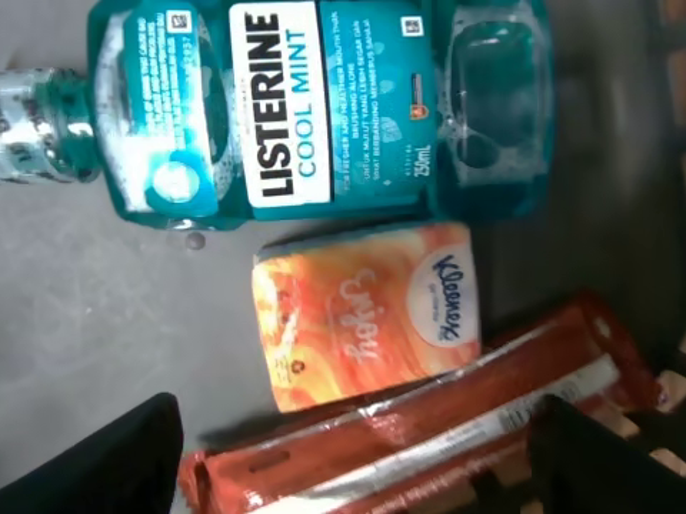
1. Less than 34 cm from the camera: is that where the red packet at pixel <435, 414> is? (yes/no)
Yes.
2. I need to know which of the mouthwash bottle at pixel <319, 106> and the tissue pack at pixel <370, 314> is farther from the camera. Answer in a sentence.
It's the tissue pack.
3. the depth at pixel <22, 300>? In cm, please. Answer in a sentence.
Pixel <22, 300> sits about 16.6 cm away.
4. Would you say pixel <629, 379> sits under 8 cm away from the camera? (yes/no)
No.
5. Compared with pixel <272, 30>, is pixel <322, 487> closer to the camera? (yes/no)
No.
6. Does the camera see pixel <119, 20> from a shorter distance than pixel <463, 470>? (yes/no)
Yes.
